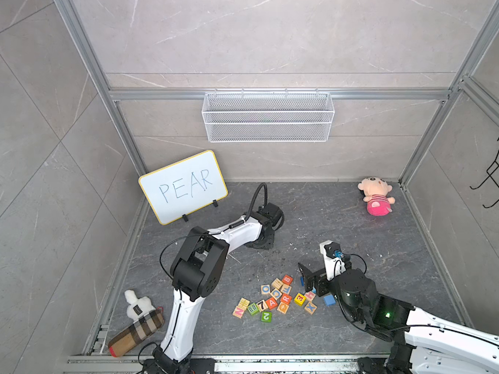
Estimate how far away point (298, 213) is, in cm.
111.9
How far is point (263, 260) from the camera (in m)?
0.984
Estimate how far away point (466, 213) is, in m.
0.915
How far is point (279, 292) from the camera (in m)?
0.891
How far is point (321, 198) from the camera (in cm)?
117.6
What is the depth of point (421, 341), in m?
0.524
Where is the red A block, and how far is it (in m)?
(272, 303), 0.865 m
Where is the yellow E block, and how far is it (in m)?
(300, 299), 0.873 m
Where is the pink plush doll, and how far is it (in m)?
(376, 190), 1.113 m
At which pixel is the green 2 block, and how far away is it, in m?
(266, 317), 0.839 m
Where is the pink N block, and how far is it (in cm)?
(238, 311), 85.4 cm
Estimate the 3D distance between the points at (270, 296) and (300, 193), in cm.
48.9
